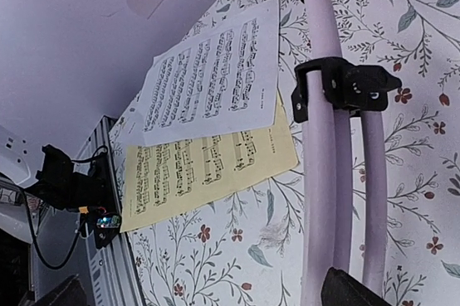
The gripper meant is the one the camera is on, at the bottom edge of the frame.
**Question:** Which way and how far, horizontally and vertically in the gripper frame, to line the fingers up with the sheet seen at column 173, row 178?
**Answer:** It's 3.8 cm left and 11.1 cm down.

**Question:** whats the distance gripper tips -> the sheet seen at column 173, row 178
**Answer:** Around 28.9 cm, I'd say.

